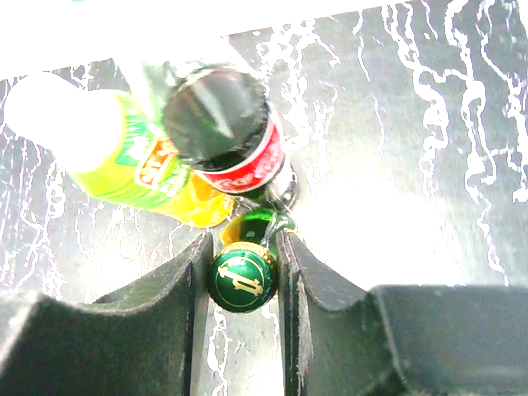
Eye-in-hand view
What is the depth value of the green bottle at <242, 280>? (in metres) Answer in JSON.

{"answer_m": 0.12}

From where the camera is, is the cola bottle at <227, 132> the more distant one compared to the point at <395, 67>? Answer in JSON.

{"answer": false}

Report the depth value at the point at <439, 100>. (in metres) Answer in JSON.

{"answer_m": 0.33}

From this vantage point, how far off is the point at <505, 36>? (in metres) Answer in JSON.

{"answer_m": 0.33}

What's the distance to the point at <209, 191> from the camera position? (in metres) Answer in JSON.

{"answer_m": 0.27}

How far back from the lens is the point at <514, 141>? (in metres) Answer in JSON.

{"answer_m": 0.31}

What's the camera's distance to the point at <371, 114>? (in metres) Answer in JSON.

{"answer_m": 0.34}

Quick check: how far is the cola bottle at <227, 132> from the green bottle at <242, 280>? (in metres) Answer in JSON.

{"answer_m": 0.07}

